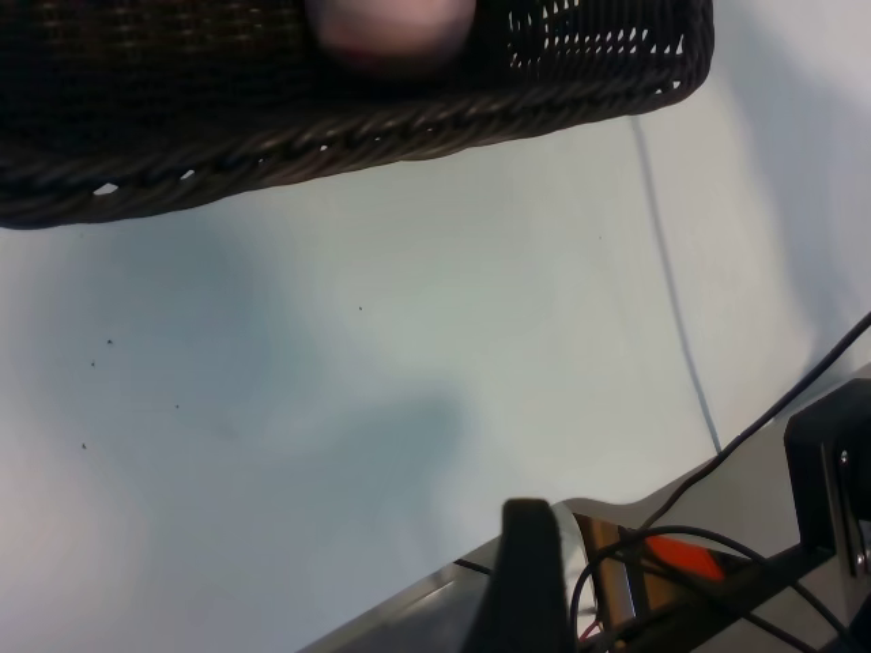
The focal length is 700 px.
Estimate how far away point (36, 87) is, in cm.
22.2
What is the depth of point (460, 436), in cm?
32.8
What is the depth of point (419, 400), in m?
0.315
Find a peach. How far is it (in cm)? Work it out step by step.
Position in the image: (392, 26)
Opposite edges: (317, 40), (464, 40)
Size in the image = 464 - 317 = 147 px
True size ≈ 5.8 cm
Depth = focal length × true size / size in the image = 700 × 5.8 / 147 = 27.6 cm
